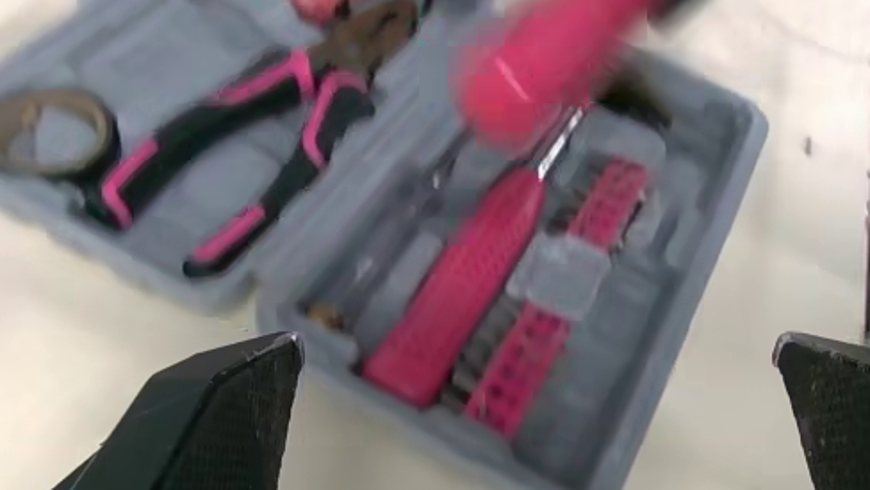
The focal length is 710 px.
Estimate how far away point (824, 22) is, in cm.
37.5
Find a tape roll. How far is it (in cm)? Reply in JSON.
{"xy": [31, 125], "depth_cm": 23.4}
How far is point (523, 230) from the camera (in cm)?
23.6
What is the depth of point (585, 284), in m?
0.228
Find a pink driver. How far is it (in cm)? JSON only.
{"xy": [466, 275], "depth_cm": 22.1}
